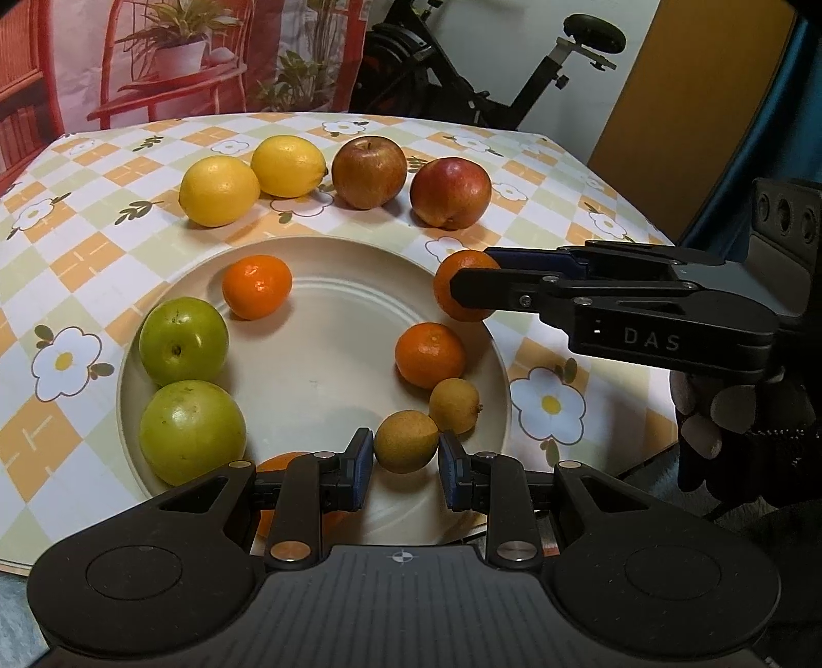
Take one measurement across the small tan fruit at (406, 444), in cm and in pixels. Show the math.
True size ≈ 2.5 cm
Opposite edges: (406, 410), (406, 472)
Apparent size = 472 − 410 = 62 px
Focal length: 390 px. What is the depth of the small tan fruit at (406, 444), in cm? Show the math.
Distance from the camera = focal length × true size ÷ apparent size = 390 × 2.5 ÷ 62 = 15.7 cm
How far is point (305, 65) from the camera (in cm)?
92.6
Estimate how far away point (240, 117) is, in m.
0.42
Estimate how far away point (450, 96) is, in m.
1.12
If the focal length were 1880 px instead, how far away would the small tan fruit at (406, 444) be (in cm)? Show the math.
Distance from the camera = focal length × true size ÷ apparent size = 1880 × 2.5 ÷ 62 = 75.8 cm
